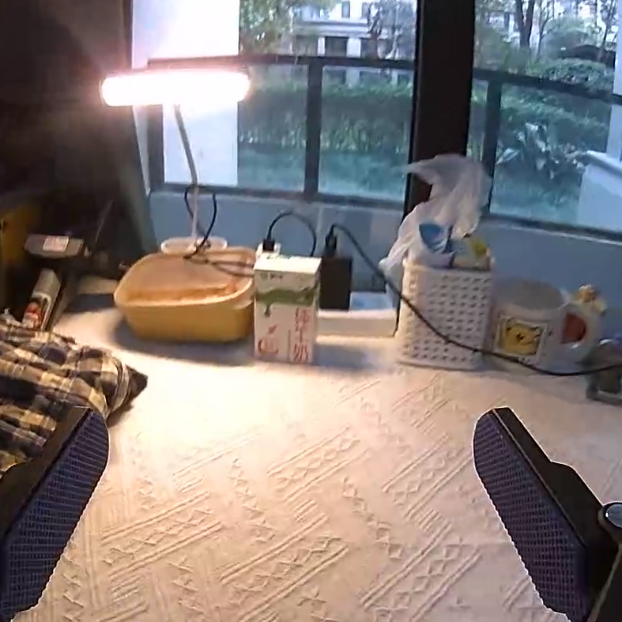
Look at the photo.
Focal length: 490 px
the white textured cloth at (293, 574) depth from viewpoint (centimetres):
27.8
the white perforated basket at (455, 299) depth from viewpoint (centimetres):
48.1
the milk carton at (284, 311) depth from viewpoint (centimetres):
50.3
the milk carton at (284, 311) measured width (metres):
0.066
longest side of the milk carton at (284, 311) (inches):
4.4
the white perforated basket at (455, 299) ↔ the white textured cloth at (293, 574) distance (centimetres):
31.5
